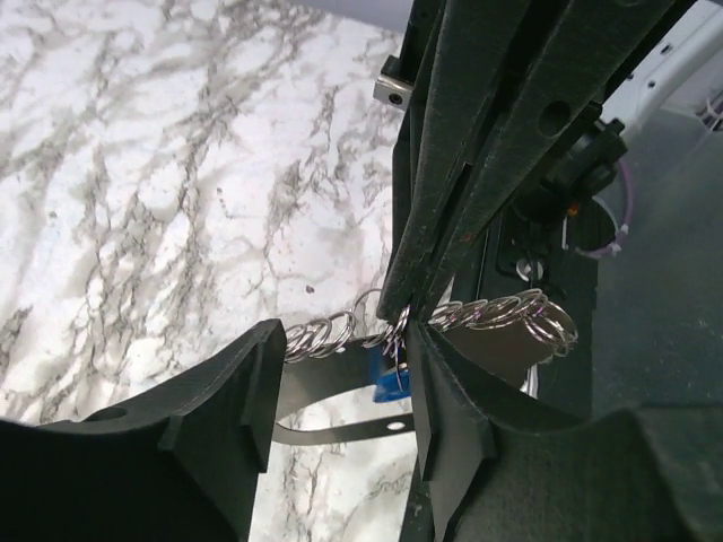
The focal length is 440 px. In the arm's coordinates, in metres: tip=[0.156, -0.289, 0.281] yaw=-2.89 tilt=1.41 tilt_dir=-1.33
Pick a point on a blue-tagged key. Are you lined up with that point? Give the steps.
Blue-tagged key: pixel (388, 392)
Where the gripper would land if it went straight down: (342, 349)
Offset right in the image ≈ 0.019 m
Offset up in the image ≈ -0.012 m
Image right, in the arm's axes = (cos(yaw), sin(yaw)) = (cos(-2.89), sin(-2.89)) = (-0.969, -0.249)
Image up, in the arm's axes = (-sin(yaw), cos(yaw)) = (0.249, -0.969)
Move = offset right × image right + offset up × image up = 0.019 × (-0.969, -0.249) + (-0.012) × (0.249, -0.969) = (-0.021, 0.007) m
New position = tip + move = (0.156, -0.289) + (-0.021, 0.007) = (0.135, -0.282) m
Length of the move = √((-0.021)² + 0.007²) = 0.022 m
Lined up (within 0.02 m)? 0.022 ≥ 0.02, so no
